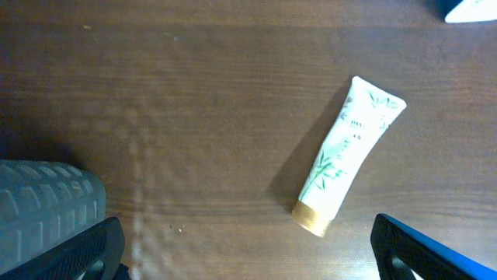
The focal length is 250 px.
<question>lateral delta fingertips to the tube near (371,108)
[m] Just the number. Count right as positive.</question>
<answer>+0.162</answer>
<question>Would a 0.18 meters advance of the TCP along its approach vector fall short of the tube near (371,108)?</question>
<answer>yes</answer>
